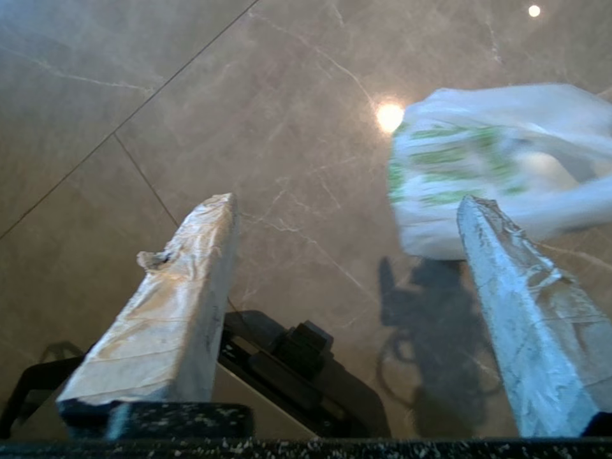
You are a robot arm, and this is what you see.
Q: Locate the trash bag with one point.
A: (480, 166)
